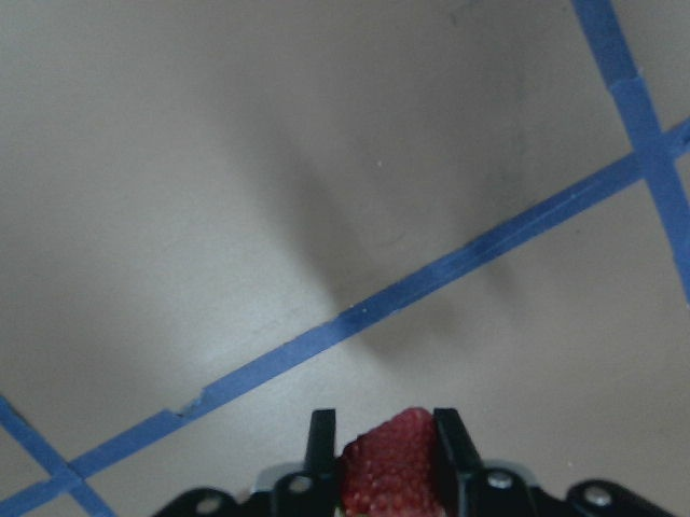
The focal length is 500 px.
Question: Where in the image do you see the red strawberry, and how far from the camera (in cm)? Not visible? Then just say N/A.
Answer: (390, 472), 13 cm

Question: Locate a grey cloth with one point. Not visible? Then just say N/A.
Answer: N/A

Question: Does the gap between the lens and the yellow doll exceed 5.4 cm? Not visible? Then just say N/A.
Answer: N/A

